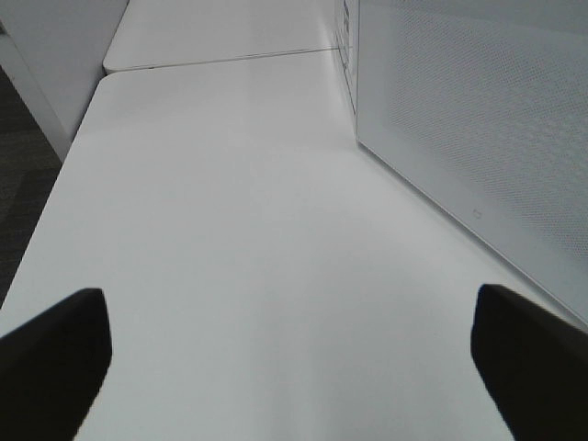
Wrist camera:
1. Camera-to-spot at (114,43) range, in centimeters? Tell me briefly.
Around 76.6 cm.
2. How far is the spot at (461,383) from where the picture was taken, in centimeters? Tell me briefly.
Estimated at 35.1 cm.
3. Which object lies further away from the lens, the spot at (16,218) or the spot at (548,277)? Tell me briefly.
I think the spot at (16,218).
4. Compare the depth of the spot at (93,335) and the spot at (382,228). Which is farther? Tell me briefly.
The spot at (382,228), I'd say.
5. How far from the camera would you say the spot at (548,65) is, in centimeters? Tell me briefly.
Around 28.7 cm.
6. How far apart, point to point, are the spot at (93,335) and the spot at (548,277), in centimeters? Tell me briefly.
Approximately 37.7 cm.
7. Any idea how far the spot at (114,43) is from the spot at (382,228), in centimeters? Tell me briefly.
I get 57.6 cm.
